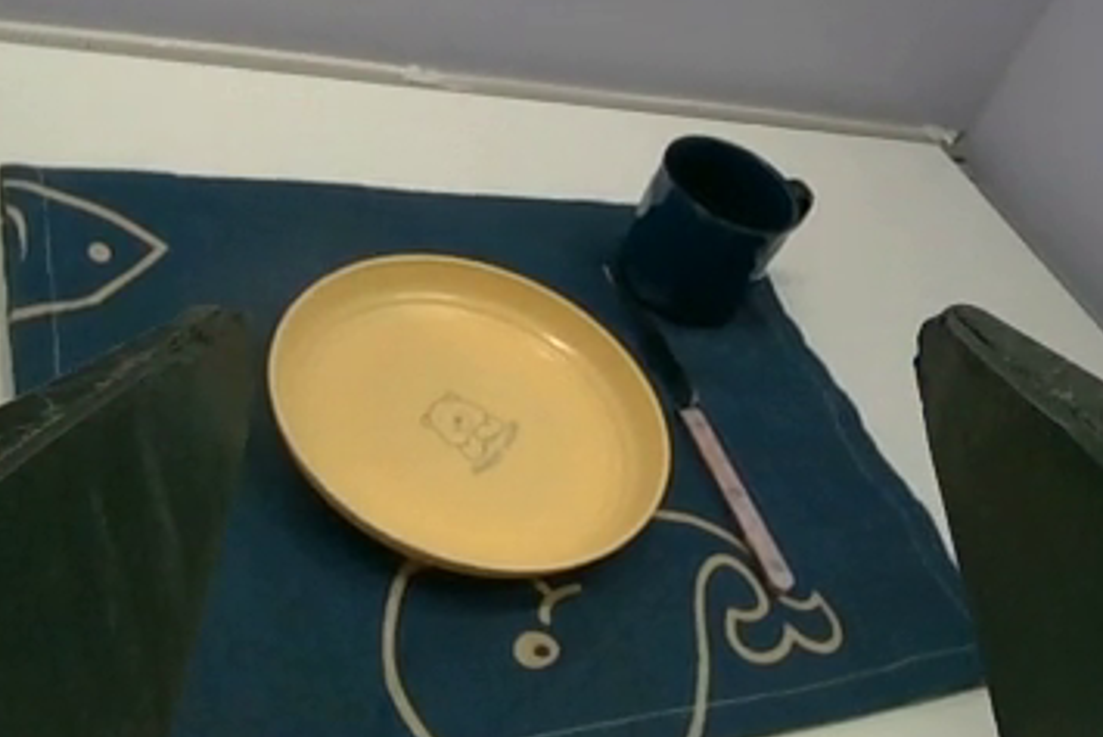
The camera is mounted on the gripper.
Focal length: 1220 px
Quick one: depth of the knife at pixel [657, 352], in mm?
Estimated at 701 mm.
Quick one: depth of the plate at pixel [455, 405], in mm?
Estimated at 604 mm.
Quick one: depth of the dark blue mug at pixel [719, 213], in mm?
Estimated at 765 mm.
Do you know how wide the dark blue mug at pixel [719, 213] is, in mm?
Close to 82 mm.
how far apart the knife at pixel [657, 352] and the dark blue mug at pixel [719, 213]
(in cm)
That's roughly 10.9 cm.
